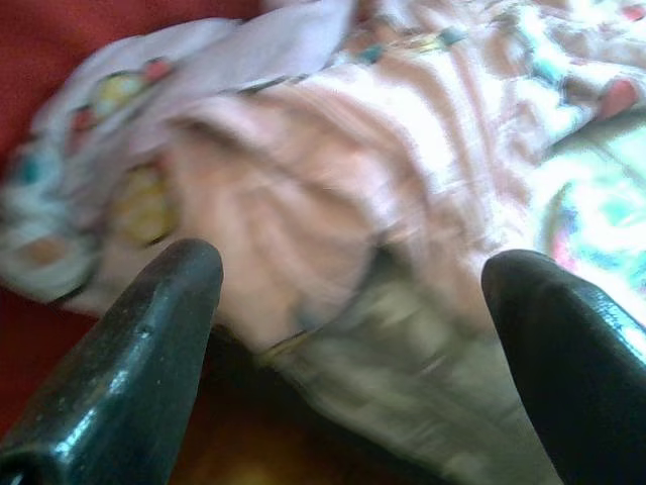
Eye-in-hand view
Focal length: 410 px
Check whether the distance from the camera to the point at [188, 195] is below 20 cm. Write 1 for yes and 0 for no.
0
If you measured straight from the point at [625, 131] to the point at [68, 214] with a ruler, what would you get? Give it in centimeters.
about 60.2 cm
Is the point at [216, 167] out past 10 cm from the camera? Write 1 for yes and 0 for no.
1
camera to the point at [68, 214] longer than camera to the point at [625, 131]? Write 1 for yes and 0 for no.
0
